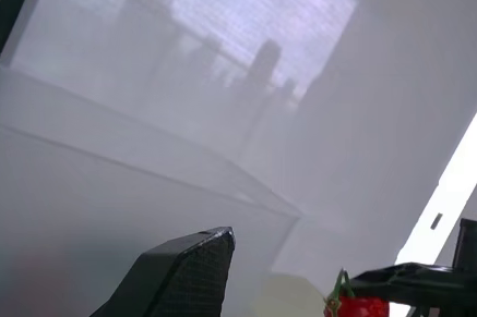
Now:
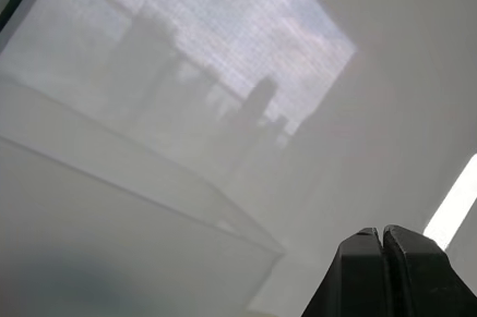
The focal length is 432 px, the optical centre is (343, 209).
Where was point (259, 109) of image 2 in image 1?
[264, 77]
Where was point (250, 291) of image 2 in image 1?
[271, 253]
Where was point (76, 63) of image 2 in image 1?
[85, 53]
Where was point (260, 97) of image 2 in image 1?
[264, 66]
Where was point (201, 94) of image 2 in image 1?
[206, 70]
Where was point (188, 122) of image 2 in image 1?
[197, 99]
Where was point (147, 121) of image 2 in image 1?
[159, 102]
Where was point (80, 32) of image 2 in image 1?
[84, 22]
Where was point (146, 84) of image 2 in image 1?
[153, 66]
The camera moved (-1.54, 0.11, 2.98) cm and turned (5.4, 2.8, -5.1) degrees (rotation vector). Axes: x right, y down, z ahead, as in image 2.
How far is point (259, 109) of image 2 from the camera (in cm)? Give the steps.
Same point in image 1: (264, 77)
Lens distortion: small
Without the rotation = (264, 77) rotated by (-5.4, -2.8, 5.1) degrees = (254, 112)
Disparity in x = 254 - 259 = -5 px, too small to triangulate
Depth by eye ≈ 86.5 cm
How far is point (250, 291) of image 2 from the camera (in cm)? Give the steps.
Same point in image 1: (271, 253)
Lens distortion: small
Without the rotation = (271, 253) rotated by (-5.4, -2.8, 5.1) degrees = (242, 288)
Disparity in x = 242 - 250 = -8 px, too small to triangulate
Depth by eye ≈ 47.1 cm
